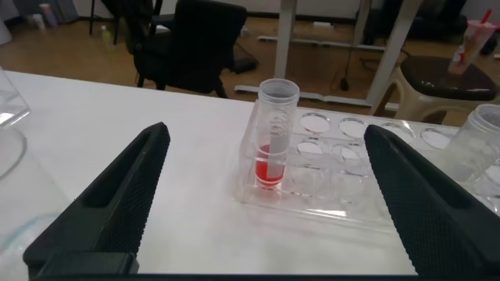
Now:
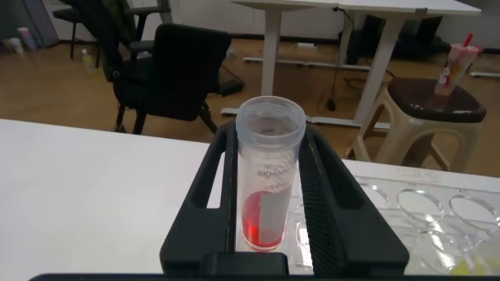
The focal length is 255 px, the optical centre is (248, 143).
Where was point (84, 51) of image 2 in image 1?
[104, 27]
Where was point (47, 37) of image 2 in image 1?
[67, 14]
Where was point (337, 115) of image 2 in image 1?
[349, 94]
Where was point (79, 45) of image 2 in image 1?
[97, 22]
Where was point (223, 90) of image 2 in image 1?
[237, 67]
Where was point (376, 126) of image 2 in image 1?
[387, 106]
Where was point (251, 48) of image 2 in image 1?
[266, 27]
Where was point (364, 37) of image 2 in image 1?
[383, 16]
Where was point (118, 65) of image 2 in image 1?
[139, 39]
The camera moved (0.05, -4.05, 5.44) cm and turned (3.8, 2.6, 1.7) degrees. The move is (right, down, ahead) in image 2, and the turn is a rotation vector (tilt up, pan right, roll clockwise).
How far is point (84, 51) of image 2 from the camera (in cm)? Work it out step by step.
In image 1: (104, 27)
Lens distortion: small
Corrected for the turn = (104, 27) rotated by (-3.8, -2.6, -1.7) degrees = (89, 48)
Shift in x = 89 − 84 = 5 px, too small to triangulate
Depth ≈ 199.8 cm
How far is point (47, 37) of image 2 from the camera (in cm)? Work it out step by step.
In image 1: (67, 14)
Lens distortion: small
Corrected for the turn = (67, 14) rotated by (-3.8, -2.6, -1.7) degrees = (51, 36)
Shift in x = 51 − 47 = 4 px, too small to triangulate
Depth ≈ 260.3 cm
